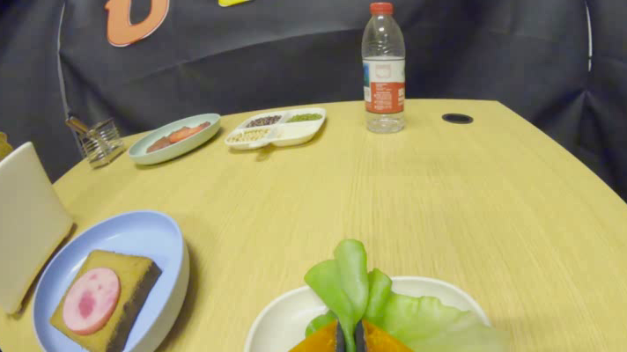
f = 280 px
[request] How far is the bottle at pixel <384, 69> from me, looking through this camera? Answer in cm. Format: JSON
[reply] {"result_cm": 37.9}
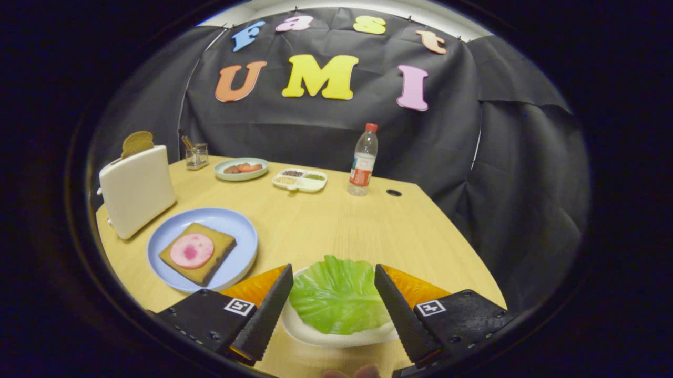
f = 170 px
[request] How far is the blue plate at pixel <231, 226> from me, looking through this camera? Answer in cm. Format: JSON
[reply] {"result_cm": 25.4}
